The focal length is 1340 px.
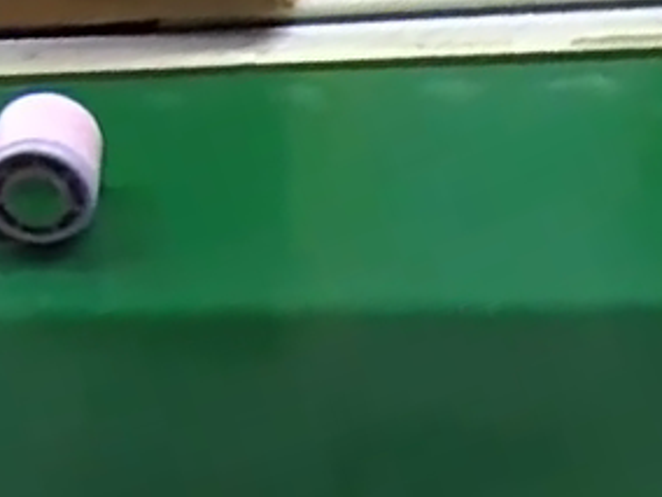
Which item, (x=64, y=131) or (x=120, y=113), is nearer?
(x=64, y=131)

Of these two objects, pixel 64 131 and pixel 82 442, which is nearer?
pixel 82 442

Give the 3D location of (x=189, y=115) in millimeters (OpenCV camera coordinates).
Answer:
(-77, -72, 737)

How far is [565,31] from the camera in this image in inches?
31.34

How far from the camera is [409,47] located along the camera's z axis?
794 millimetres

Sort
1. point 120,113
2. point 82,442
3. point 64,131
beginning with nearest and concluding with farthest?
point 82,442 → point 64,131 → point 120,113

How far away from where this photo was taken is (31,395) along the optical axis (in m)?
0.591

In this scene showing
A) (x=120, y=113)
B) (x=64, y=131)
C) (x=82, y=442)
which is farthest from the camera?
(x=120, y=113)

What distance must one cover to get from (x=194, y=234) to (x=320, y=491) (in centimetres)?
14.3

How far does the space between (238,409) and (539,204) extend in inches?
7.58

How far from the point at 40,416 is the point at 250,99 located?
0.241 meters

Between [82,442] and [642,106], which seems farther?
[642,106]

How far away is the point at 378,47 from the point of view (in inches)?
31.26

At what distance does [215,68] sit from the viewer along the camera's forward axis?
0.774 m

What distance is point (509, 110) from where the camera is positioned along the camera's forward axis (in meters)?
0.743

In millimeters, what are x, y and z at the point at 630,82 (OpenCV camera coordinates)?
(157, -87, 750)

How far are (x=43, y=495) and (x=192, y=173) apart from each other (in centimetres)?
20.4

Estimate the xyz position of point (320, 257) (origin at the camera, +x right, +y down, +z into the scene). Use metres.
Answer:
(-0.006, 0.005, 0.668)

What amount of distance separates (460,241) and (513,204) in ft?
0.121

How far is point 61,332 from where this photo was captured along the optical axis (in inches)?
24.24

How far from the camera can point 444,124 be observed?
28.95 inches

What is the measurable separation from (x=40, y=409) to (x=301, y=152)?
211 mm

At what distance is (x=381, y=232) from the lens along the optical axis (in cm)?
68.2
